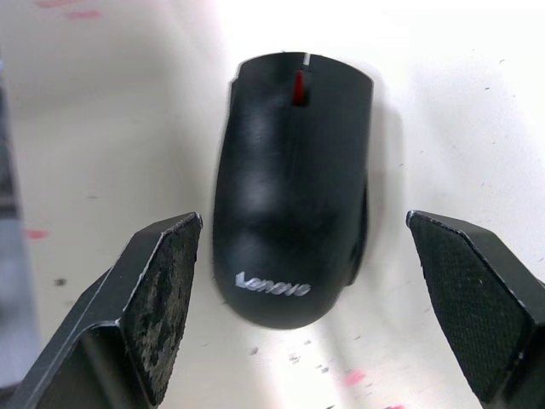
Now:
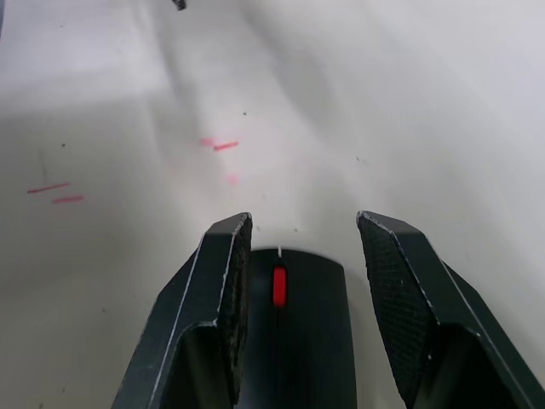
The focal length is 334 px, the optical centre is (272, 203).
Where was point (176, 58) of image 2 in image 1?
out of view
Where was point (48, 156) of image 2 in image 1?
out of view
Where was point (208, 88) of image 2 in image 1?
out of view
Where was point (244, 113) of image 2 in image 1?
out of view
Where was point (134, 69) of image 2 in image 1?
out of view
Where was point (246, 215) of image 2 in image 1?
on the gripper
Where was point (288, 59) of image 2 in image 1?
out of view
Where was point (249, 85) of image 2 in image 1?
out of view
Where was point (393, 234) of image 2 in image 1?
on the gripper
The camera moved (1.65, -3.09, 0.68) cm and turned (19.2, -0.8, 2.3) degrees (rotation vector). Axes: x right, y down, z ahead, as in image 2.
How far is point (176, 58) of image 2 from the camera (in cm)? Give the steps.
Same point in image 1: out of view, so can't triangulate
Estimated depth ≈ 22.1 cm
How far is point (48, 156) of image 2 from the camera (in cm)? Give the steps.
Same point in image 1: out of view, so can't triangulate
Estimated depth ≈ 18.7 cm
